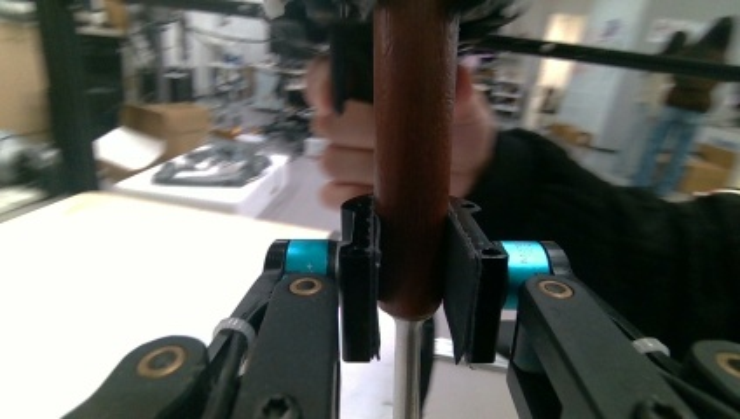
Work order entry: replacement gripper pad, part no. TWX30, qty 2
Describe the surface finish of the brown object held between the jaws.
It has a smooth, slightly glossy finish with a dark wood tone.
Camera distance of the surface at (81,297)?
0.388 m.
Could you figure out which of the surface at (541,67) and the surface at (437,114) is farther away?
The surface at (541,67).
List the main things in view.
Gripper jaws, wooden handle, metal shaft, hand, black sleeve, white table, cardboard boxes, person in jeans
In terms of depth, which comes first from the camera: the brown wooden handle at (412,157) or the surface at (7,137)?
The brown wooden handle at (412,157).
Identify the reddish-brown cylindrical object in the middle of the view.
It is a wooden handle with a metal shaft coming out of its lower end.
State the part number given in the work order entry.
The part number is TWX30.
